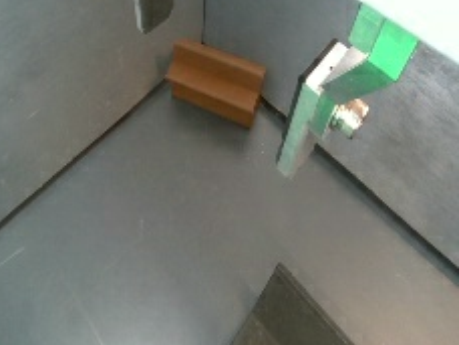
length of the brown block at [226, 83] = 99 mm
